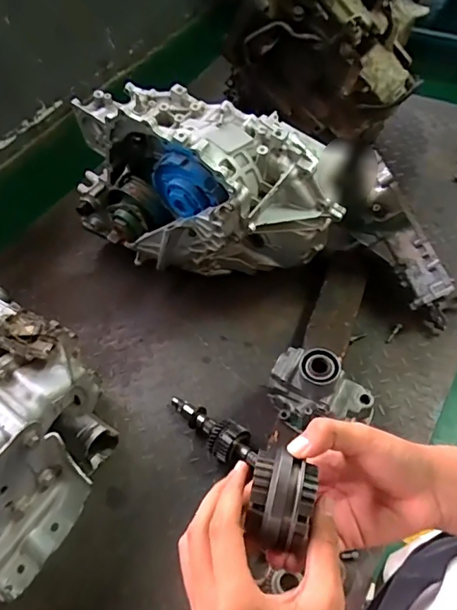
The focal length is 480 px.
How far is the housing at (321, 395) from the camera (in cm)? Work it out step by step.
Edges: (268, 396), (373, 396)
True size ≈ 17.5 cm
Size in pixels = 373 - 268 = 105 px
Distance from the camera = focal length × true size / size in pixels = 480 × 17.5 / 105 = 80.0 cm
